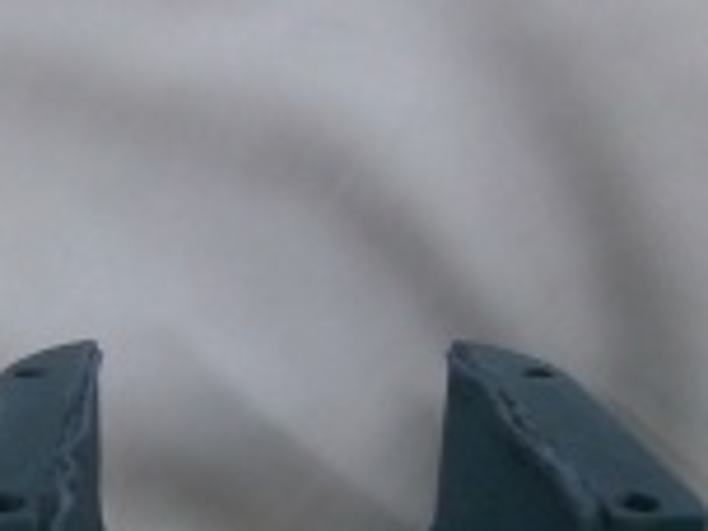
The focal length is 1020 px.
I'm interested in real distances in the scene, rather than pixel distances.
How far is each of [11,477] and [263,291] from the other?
0.070 m

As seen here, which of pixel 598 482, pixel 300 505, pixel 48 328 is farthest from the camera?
pixel 48 328

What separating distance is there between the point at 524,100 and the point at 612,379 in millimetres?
48

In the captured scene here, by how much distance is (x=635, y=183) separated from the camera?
0.489ft

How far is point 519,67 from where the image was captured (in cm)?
16.3

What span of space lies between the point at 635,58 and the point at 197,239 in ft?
0.233

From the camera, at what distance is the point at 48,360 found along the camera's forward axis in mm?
96

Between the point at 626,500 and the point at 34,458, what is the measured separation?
4.5 cm

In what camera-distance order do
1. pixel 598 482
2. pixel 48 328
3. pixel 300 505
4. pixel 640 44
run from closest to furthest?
1. pixel 598 482
2. pixel 300 505
3. pixel 48 328
4. pixel 640 44

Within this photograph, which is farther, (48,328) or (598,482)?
(48,328)

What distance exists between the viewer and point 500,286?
0.458ft

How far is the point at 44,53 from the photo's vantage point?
0.169 m

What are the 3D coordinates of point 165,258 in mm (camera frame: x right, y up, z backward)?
(-28, 1, -147)

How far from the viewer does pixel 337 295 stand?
5.51 inches

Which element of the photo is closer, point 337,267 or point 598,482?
point 598,482

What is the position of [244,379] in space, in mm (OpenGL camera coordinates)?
(-14, -15, -128)

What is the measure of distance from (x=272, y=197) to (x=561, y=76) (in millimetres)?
46

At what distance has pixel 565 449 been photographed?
0.277ft

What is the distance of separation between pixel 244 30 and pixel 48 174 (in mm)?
40

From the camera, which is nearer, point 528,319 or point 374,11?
point 528,319

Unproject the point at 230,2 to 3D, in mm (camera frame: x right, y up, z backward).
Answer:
(-21, 44, -174)

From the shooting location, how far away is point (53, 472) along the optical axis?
75 millimetres

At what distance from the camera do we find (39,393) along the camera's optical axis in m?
0.087
